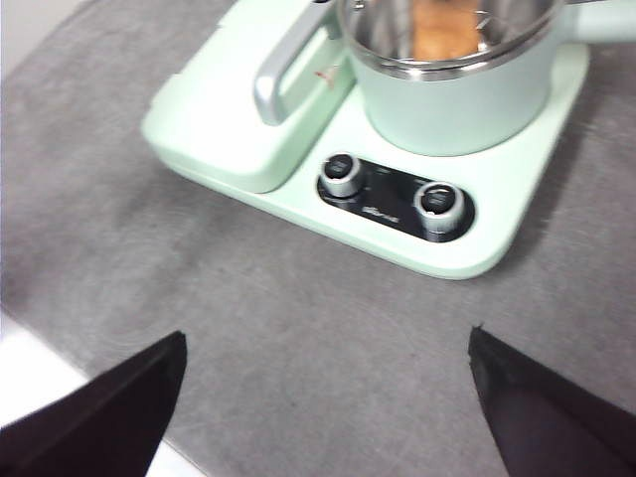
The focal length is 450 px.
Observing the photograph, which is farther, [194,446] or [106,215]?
[106,215]

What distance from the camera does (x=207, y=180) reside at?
0.438 metres

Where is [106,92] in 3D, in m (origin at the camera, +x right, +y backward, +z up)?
(-0.318, -0.653, 0.209)

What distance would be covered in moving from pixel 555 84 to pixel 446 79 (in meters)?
0.132

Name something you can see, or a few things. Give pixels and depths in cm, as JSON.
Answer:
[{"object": "orange-brown potato", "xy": [444, 30], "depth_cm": 31.9}, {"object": "small steamer", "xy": [457, 104], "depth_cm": 31.7}]

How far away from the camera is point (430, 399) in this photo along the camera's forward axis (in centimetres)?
32.9

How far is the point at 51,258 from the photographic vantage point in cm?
51.2

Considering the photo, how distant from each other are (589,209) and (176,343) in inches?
14.29

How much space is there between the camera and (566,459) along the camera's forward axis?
8.0 centimetres

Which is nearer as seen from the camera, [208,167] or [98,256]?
[208,167]

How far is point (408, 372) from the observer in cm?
34.3

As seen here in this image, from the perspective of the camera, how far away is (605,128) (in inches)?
15.86

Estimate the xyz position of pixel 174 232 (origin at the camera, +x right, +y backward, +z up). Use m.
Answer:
(-0.163, -0.483, 0.005)

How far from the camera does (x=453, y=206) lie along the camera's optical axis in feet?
1.061

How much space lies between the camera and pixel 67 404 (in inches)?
3.31

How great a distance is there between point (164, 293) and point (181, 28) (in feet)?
1.485

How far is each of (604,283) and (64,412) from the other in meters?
0.362

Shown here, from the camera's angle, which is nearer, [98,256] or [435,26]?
[435,26]
